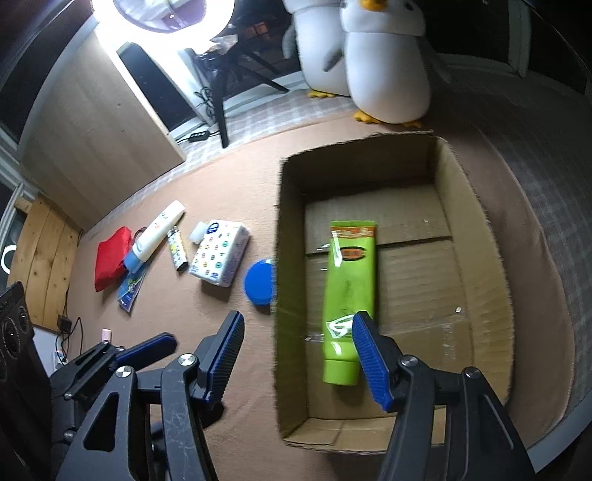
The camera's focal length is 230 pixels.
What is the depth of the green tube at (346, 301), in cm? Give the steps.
Real size ≈ 4.5 cm
Endpoints: (324, 300), (375, 304)
Apparent size = √((375 - 324)² + (304 - 300)²) = 51 px
Distance from the camera = focal length · real size / apparent size = 230 · 4.5 / 51 = 20.3 cm
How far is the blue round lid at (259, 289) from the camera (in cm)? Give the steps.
Real size ≈ 5.1 cm
Endpoints: (259, 260), (259, 307)
Apparent size = 307 - 260 = 47 px
Distance from the camera = focal length · real size / apparent size = 230 · 5.1 / 47 = 25.0 cm
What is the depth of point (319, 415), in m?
0.173
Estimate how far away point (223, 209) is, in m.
0.316
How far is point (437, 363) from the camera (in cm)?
15.6
